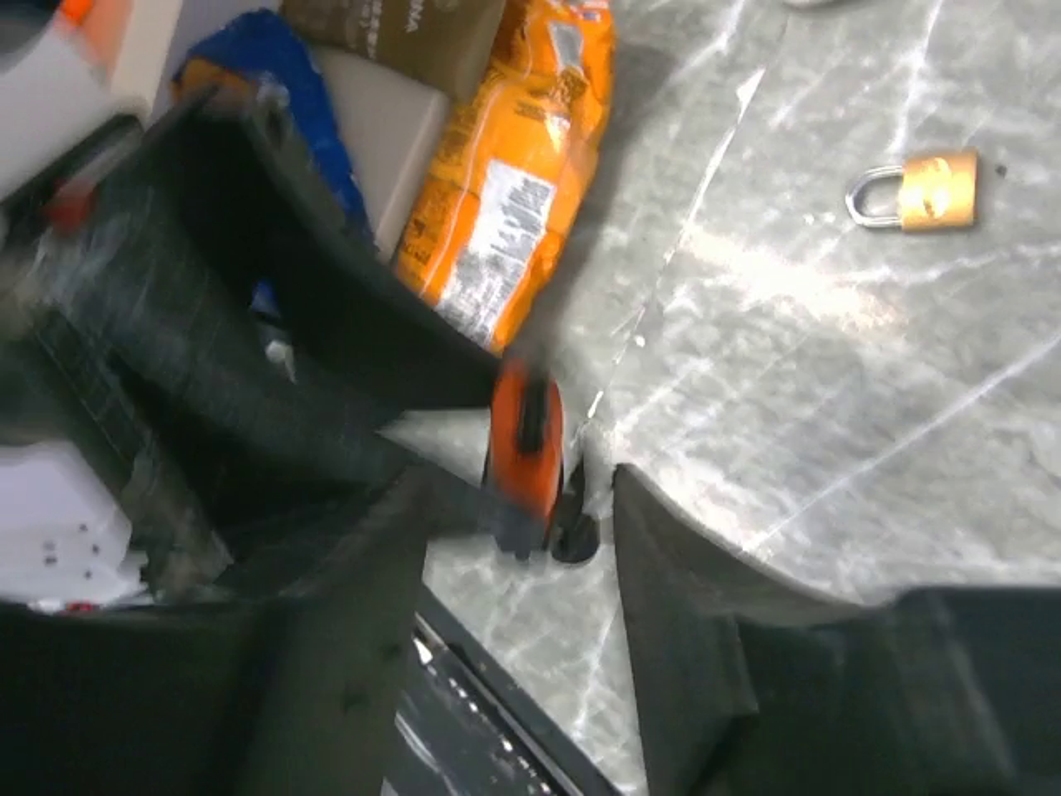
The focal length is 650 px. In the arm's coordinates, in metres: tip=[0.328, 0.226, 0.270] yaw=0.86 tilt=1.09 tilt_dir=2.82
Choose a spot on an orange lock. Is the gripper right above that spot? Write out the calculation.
Orange lock: at (528, 438)
Spot straight below the gripper: (814, 459)
Error right in the picture ≈ -0.010 m
Error up in the picture ≈ 0.009 m
Picture right, in the arm's axes = (cos(yaw), sin(yaw)) = (cos(0.86), sin(0.86)) = (0.652, 0.758)
Picture up, in the arm's axes = (-sin(yaw), cos(yaw)) = (-0.758, 0.652)
Move = error right · picture right + error up · picture up = -0.010 · (0.652, 0.758) + 0.009 · (-0.758, 0.652) = (-0.013, -0.002) m
Goal = tip + move = (0.328, 0.226) + (-0.013, -0.002) = (0.315, 0.224) m
Length of the move = √((-0.013)² + (-0.002)²) = 0.013 m
Lined up (within 0.02 m)? 0.013 < 0.02, so yes
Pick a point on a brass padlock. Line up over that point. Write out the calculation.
Brass padlock: at (915, 189)
Spot straight below the gripper: (814, 459)
Error right in the picture ≈ 0.058 m
Error up in the picture ≈ 0.134 m
Picture right, in the arm's axes = (cos(yaw), sin(yaw)) = (cos(0.86), sin(0.86)) = (0.652, 0.758)
Picture up, in the arm's axes = (-sin(yaw), cos(yaw)) = (-0.758, 0.652)
Move = error right · picture right + error up · picture up = 0.058 · (0.652, 0.758) + 0.134 · (-0.758, 0.652) = (-0.064, 0.131) m
Goal = tip + move = (0.328, 0.226) + (-0.064, 0.131) = (0.264, 0.357) m
Length of the move = √((-0.064)² + 0.131²) = 0.146 m
Already lined up (within 0.02 m)? 0.146 ≥ 0.02, so no
